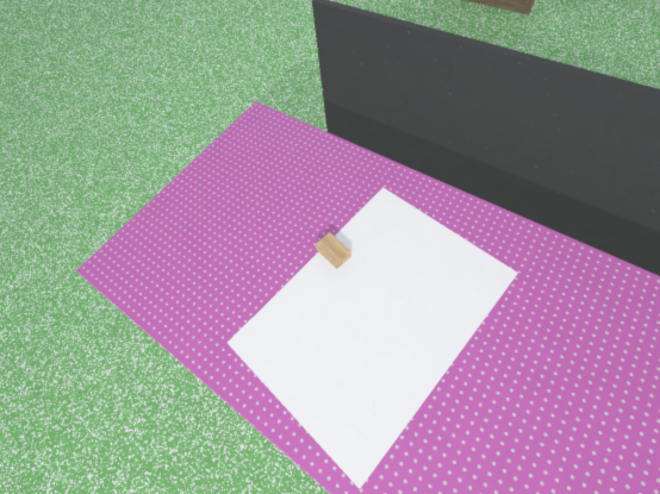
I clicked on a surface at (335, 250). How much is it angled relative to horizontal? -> 1 degree
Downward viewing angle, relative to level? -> 62 degrees
